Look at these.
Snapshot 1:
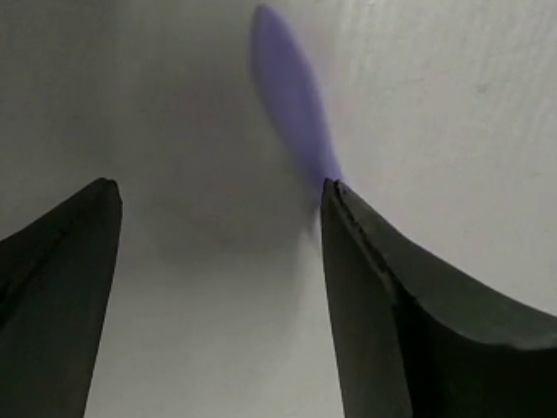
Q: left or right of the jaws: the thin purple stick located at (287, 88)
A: right
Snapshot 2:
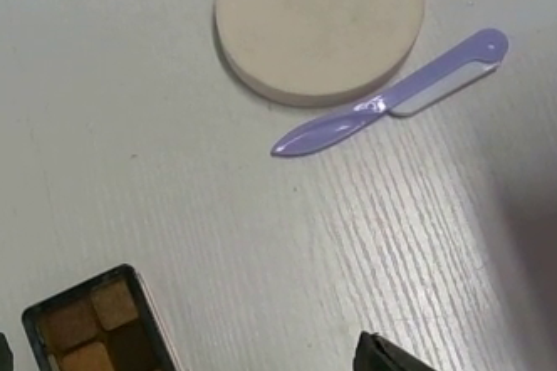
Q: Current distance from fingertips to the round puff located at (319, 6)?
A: 191 mm
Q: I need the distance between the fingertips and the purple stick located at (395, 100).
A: 175 mm
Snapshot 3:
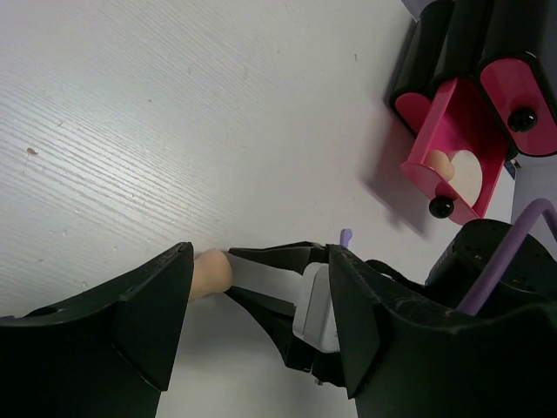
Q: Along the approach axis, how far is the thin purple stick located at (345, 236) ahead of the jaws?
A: 172 mm
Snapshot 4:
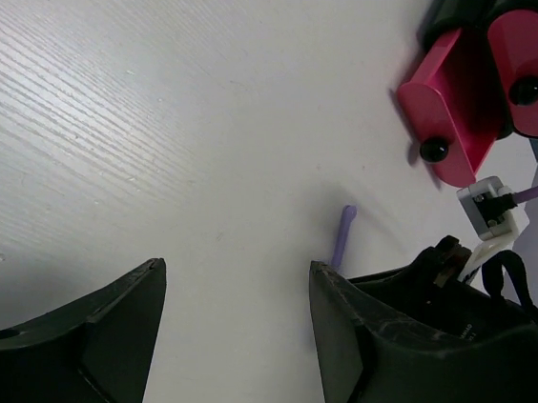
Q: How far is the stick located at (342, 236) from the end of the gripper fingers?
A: 252 mm
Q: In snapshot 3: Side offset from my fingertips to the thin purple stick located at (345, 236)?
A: right 99 mm
